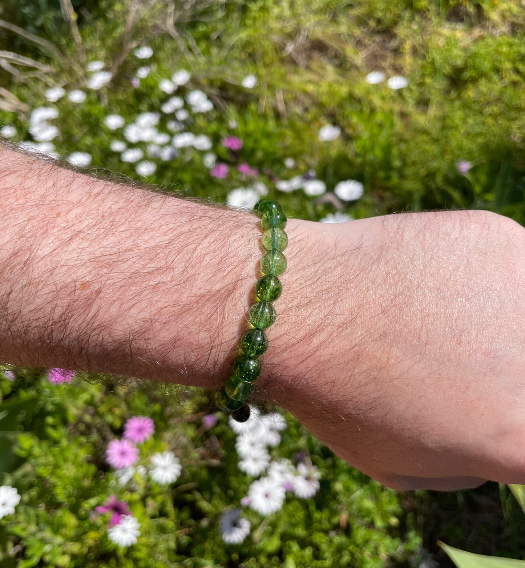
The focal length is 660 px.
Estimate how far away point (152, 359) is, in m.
0.681
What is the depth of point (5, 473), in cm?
80.2
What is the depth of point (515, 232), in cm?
69.3
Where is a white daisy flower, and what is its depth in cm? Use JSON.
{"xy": [266, 496], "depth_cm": 85.0}
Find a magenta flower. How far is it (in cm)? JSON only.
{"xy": [114, 510], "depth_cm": 79.9}
